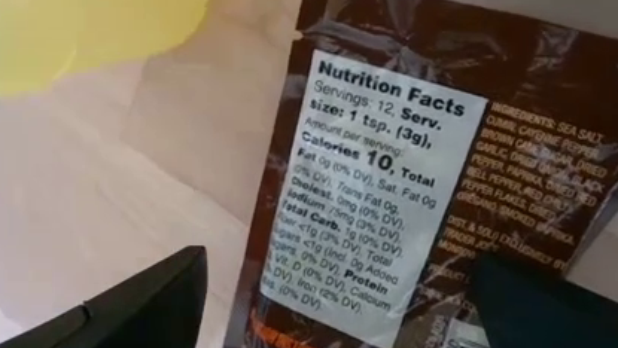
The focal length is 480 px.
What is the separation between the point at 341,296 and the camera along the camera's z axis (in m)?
0.117

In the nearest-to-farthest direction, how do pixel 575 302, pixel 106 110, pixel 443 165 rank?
pixel 575 302 → pixel 443 165 → pixel 106 110

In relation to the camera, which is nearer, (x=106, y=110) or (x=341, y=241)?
(x=341, y=241)

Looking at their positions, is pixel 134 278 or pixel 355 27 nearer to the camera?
pixel 134 278

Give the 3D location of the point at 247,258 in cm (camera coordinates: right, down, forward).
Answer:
(-1.6, 2.3, 12.8)

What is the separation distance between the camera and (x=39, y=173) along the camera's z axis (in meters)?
0.155

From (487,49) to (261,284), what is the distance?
3.06 inches

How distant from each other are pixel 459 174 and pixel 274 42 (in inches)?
2.10

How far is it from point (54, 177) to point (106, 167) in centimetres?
2.3

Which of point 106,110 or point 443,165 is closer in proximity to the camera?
point 443,165

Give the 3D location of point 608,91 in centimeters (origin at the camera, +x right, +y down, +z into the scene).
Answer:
(5.7, -1.6, 9.4)

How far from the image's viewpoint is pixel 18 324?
0.176 metres

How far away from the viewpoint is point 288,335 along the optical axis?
123mm

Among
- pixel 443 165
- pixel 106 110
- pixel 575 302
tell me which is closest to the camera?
pixel 575 302

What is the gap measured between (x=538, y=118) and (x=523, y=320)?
4.0 cm

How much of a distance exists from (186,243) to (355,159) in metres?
0.059

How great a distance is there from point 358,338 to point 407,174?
1.65 inches

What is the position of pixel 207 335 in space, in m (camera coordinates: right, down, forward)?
(-0.031, 0.049, 0.145)

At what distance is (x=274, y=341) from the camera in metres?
0.125

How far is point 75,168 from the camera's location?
149 millimetres

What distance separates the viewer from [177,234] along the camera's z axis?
14.0cm

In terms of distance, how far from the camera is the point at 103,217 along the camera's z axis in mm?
149

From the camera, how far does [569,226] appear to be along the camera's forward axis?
3.94 inches
